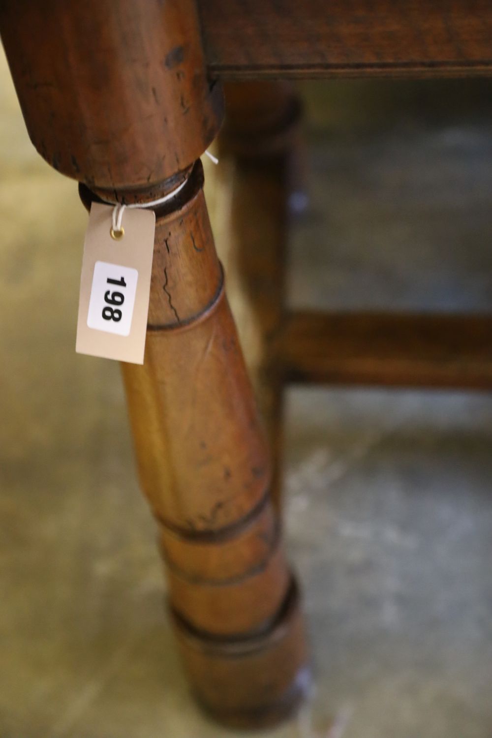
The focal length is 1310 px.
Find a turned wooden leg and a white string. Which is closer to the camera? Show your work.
Turned wooden leg: pixel (211, 485), depth ≈ 68.2 cm
White string: pixel (161, 200), depth ≈ 55.8 cm
Depths: 55.8 < 68.2
Answer: white string
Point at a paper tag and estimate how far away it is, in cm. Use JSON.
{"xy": [115, 285], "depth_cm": 56.7}
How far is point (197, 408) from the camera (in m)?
0.639
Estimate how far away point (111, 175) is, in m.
0.534
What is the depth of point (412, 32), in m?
0.536
